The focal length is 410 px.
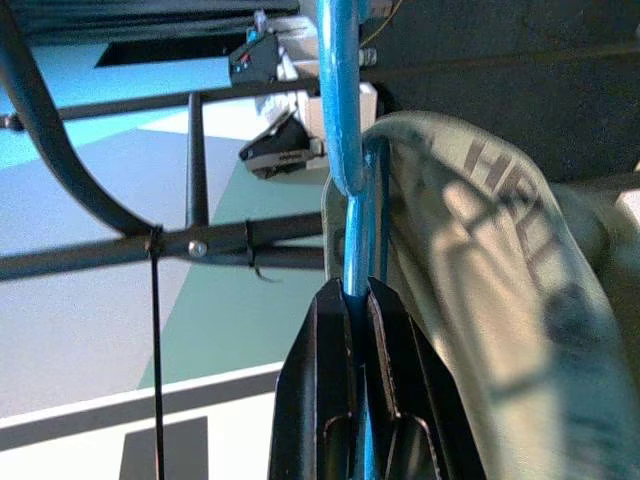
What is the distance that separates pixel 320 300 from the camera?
88 millimetres

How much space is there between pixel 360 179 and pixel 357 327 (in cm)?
3.3

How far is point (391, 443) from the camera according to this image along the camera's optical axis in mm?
66

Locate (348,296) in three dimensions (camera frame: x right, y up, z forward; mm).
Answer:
(6, -16, 91)

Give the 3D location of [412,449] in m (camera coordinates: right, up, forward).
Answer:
(0.015, -0.036, 0.064)

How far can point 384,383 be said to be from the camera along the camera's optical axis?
0.070 metres

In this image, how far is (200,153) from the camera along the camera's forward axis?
441 millimetres

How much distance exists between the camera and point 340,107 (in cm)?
6.9

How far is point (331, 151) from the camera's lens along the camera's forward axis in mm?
75

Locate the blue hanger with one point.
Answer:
(345, 120)

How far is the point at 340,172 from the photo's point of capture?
0.257 feet

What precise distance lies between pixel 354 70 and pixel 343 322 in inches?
1.88

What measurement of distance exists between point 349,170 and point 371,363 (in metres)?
0.038

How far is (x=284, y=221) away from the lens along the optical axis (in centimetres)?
25.8
